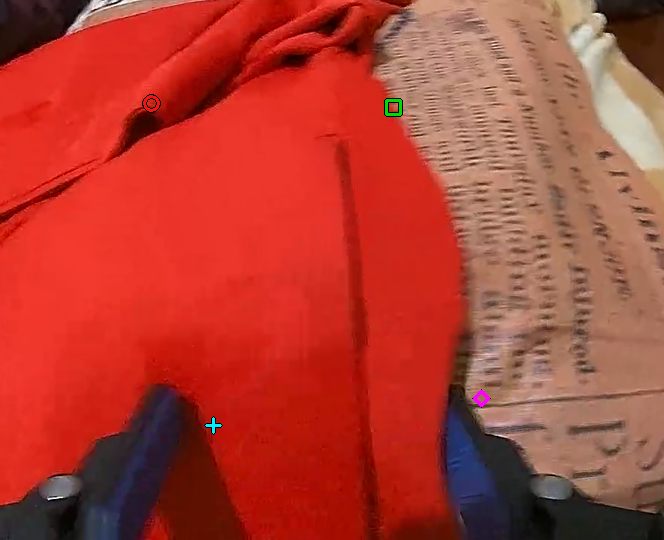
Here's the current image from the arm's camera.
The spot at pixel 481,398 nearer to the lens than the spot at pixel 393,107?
Yes.
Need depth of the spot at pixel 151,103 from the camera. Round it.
About 0.21 m.
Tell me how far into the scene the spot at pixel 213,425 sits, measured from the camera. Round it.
About 0.11 m.
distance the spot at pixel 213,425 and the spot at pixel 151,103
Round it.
About 0.17 m.
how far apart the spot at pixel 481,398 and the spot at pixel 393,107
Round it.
About 0.12 m.
